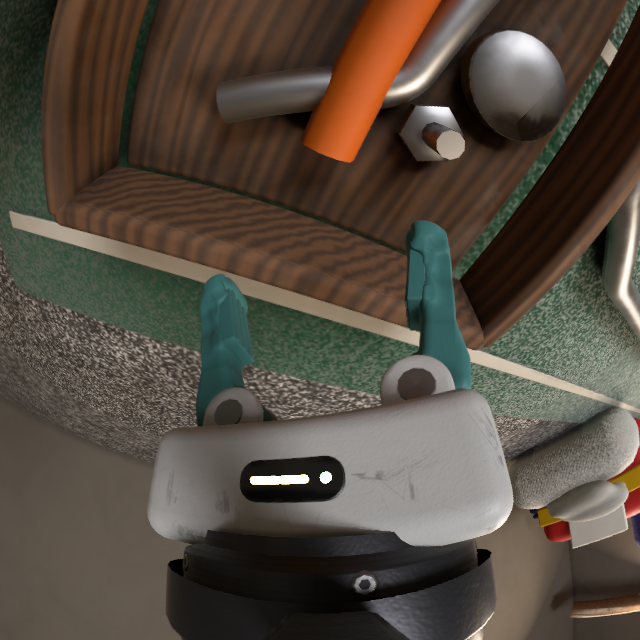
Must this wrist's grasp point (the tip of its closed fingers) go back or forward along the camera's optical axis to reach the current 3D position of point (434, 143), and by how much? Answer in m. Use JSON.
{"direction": "forward", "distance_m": 0.042}

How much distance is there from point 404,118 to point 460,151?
2.31 inches

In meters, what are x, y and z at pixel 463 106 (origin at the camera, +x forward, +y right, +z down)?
(0.178, 0.122, -0.181)

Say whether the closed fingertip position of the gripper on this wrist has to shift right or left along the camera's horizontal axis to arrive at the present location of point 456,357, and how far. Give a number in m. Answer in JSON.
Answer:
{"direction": "right", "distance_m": 0.035}

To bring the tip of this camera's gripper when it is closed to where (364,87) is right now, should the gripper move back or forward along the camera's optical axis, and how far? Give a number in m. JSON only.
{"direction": "forward", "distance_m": 0.023}

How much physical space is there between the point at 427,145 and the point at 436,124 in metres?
0.021

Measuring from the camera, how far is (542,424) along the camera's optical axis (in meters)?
0.784

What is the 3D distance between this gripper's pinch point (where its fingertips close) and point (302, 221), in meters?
0.116

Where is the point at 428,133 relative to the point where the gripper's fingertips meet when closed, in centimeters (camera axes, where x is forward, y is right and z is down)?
(4.9, 7.9, -11.2)

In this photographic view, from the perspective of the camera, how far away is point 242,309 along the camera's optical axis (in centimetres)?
12.3

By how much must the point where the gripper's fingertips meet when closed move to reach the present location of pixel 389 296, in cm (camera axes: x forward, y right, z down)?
(8.0, 4.9, 0.6)

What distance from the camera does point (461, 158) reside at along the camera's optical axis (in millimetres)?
214

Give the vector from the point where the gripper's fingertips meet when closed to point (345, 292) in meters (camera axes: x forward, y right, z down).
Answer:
(0.073, 0.017, 0.004)

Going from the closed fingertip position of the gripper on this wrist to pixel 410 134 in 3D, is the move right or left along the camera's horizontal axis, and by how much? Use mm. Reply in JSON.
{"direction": "right", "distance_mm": 70}

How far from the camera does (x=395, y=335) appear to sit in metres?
0.400

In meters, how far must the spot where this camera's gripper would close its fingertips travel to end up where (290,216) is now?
0.118

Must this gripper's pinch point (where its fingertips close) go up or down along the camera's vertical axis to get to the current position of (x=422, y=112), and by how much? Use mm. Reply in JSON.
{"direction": "up", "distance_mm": 135}

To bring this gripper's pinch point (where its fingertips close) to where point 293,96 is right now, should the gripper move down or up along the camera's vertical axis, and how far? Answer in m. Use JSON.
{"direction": "up", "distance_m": 0.132}

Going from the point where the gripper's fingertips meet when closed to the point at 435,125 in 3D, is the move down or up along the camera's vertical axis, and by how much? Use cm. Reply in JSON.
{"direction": "up", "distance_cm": 12.0}
